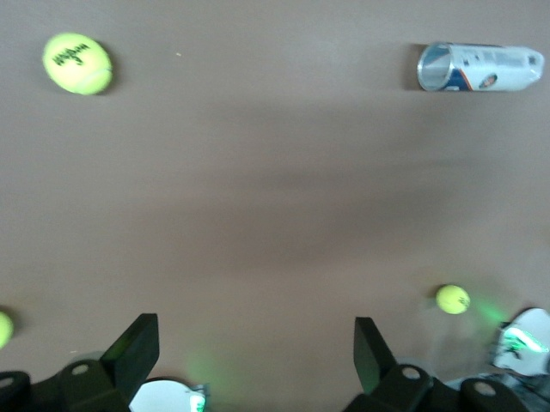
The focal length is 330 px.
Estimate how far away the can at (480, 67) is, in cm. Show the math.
Physical span ≈ 7.2 cm
Edges: (480, 45), (480, 90)
Apparent span = 90 - 45 = 45 px
Depth = focal length · physical span / apparent span = 330 · 7.2 / 45 = 52.8 cm
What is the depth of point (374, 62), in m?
0.554
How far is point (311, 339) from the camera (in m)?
0.748
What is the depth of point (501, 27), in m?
0.604
